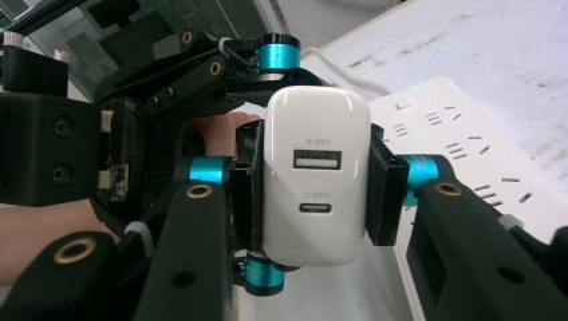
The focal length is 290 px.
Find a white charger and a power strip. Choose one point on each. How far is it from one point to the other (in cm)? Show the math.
White charger: at (318, 117), depth ≈ 9.0 cm
Power strip: at (433, 122), depth ≈ 22.1 cm
Gap in the image plane ≈ 10.5 cm
Depth gap = 22.1 - 9.0 = 13.1 cm
Straight-line distance = √(gap in the image plane² + depth gap²) = √(10.5² + 13.1²) = 16.8 cm
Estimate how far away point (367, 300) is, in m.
0.174
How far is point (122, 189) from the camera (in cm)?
13.1
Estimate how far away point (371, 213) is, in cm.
9.3
